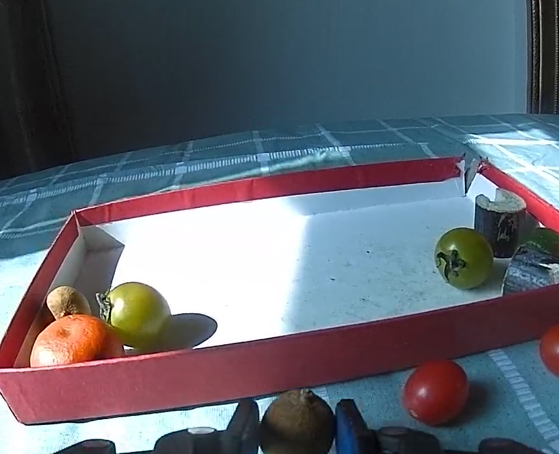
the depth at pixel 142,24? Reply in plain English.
The z-distance from the camera to pixel 142,24 is 45.7 inches.
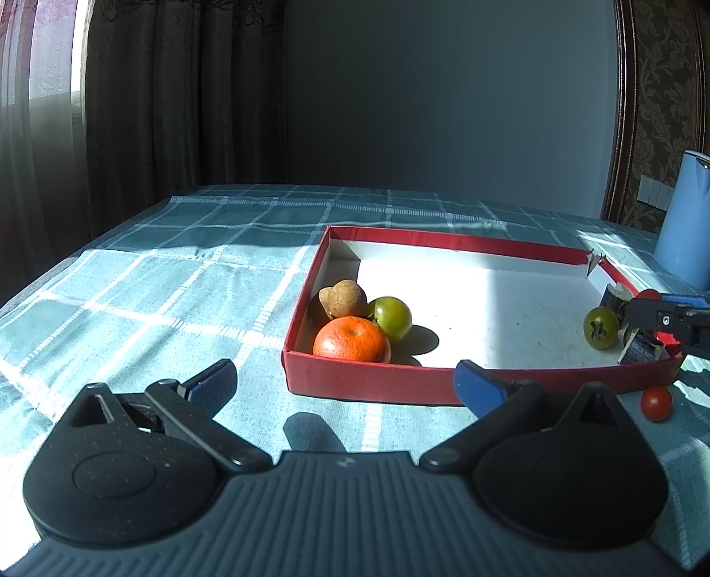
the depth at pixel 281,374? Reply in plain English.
The z-distance from the camera to pixel 281,374 is 7.8 inches.
